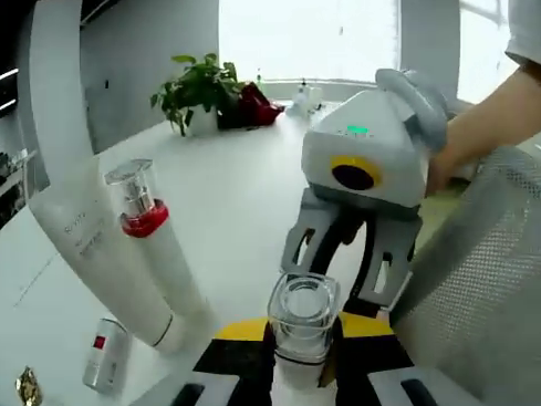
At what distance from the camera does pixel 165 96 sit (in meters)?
0.81

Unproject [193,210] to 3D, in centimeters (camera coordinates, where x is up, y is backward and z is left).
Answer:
(-1.4, -41.4, 14.3)

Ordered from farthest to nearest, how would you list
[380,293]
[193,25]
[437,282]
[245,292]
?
[193,25]
[245,292]
[437,282]
[380,293]

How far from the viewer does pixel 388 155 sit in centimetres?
9.4

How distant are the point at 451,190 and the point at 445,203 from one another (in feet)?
1.08

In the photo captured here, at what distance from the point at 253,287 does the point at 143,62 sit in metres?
3.05

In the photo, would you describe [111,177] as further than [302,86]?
No

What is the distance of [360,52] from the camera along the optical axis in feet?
5.80

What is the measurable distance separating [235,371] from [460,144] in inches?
9.22

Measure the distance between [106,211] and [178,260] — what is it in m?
0.08

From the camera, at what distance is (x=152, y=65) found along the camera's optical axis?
7.146ft

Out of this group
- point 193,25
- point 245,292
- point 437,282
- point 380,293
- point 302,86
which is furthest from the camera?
point 193,25

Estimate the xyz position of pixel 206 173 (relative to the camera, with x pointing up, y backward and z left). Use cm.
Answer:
(7.3, -55.8, 15.8)

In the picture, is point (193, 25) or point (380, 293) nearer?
point (380, 293)

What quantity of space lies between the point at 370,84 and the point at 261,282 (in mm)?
2210

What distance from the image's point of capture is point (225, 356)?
6.8 centimetres

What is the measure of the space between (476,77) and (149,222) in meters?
2.83

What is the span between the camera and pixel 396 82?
0.10m

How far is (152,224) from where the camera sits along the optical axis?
0.16 metres

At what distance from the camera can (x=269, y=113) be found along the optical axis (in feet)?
3.08

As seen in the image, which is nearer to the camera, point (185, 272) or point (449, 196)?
point (185, 272)

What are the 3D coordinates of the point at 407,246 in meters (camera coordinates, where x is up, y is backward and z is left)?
(-0.028, -0.129, -0.087)

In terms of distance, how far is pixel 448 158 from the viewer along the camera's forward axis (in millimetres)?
159
